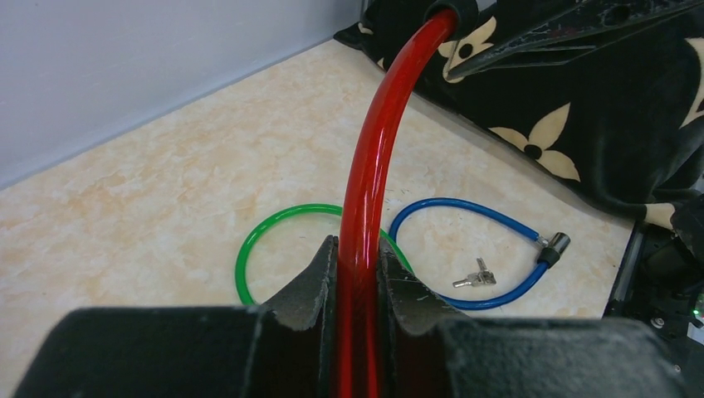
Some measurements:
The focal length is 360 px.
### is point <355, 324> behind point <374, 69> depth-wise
no

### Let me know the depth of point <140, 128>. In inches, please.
around 22.7 inches

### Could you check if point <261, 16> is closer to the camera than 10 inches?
no

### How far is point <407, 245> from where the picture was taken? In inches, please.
around 19.4 inches

